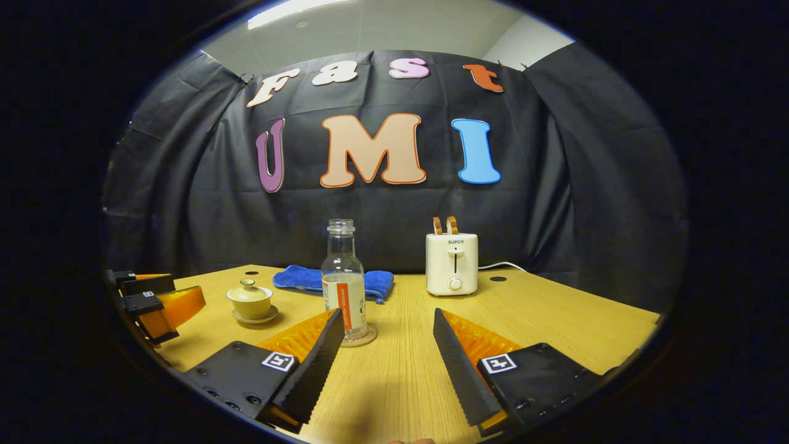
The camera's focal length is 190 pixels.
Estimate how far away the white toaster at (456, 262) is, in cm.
47.7
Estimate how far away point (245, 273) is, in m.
0.551
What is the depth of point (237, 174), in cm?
60.7
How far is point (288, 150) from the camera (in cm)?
63.8
